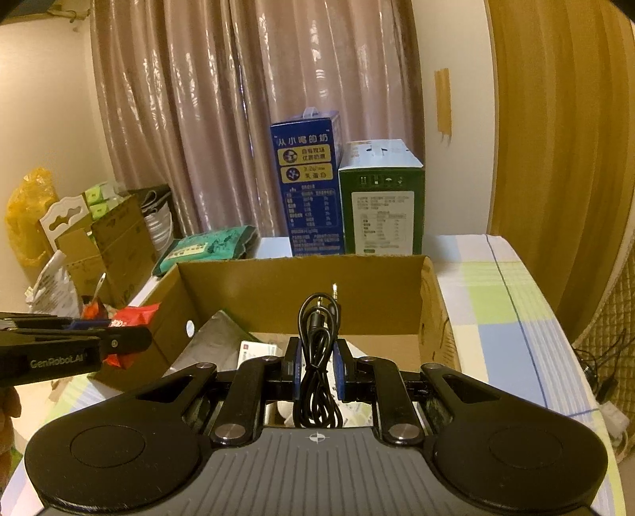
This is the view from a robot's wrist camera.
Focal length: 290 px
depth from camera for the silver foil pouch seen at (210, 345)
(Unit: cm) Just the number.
32.7
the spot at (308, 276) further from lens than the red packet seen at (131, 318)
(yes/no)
Yes
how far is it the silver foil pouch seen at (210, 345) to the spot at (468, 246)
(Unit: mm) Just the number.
534
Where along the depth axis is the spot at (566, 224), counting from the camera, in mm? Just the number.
538
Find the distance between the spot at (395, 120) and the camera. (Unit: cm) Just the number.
118.9
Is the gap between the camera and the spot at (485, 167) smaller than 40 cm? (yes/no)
No
